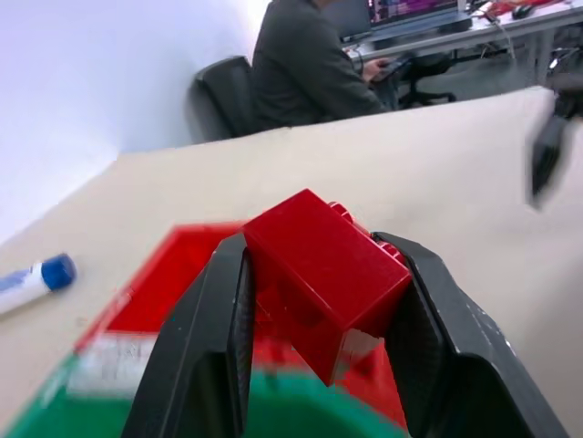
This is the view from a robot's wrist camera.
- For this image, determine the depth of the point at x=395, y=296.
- 7.3 cm.
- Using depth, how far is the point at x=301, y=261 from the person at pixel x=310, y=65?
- 93.2 cm.
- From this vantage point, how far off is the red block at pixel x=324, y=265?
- 7.7 cm.
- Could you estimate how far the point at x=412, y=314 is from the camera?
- 7.1 cm.
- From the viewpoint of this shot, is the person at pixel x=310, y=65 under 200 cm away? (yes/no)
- Yes.
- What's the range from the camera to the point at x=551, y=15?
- 110.5 cm.
